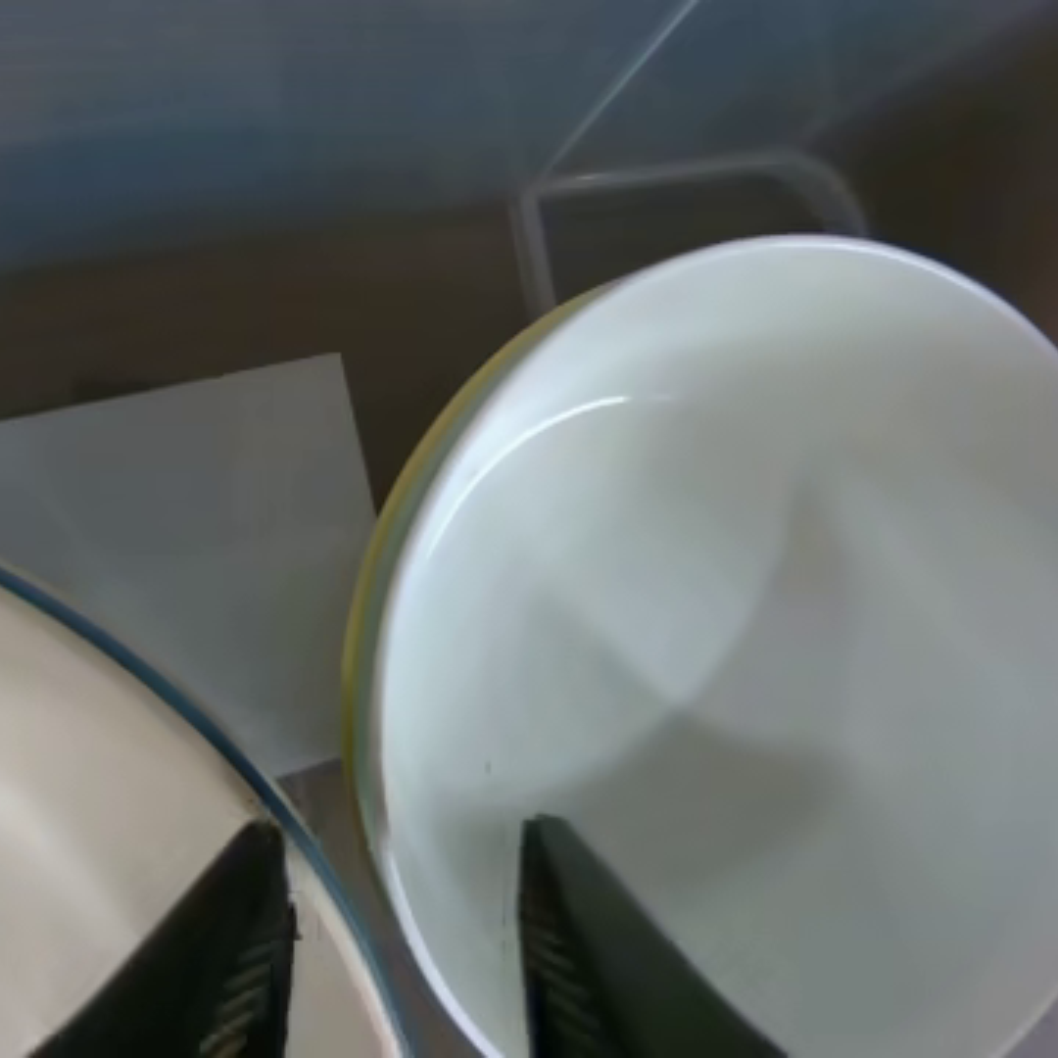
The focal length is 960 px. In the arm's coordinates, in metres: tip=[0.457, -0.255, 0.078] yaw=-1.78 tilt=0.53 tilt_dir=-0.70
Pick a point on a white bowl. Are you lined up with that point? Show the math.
White bowl: at (774, 618)
Going straight down, the gripper lands at: (291, 718)
Gap right in the image ≈ 0.085 m
Gap up in the image ≈ 0.019 m
Image right, in the arm's axes = (cos(yaw), sin(yaw)) = (cos(-1.78), sin(-1.78)) = (-0.208, -0.978)
Image up, in the arm's axes = (-sin(yaw), cos(yaw)) = (0.978, -0.208)
Move = gap right × image right + gap up × image up = 0.085 × (-0.208, -0.978) + 0.019 × (0.978, -0.208) = (0.001, -0.087) m
Goal = tip + move = (0.457, -0.255) + (0.001, -0.087) = (0.458, -0.342) m
Distance to move = √(0.001² + (-0.087)²) = 0.087 m
Lined up (within 0.02 m)? 0.087 ≥ 0.02, so no
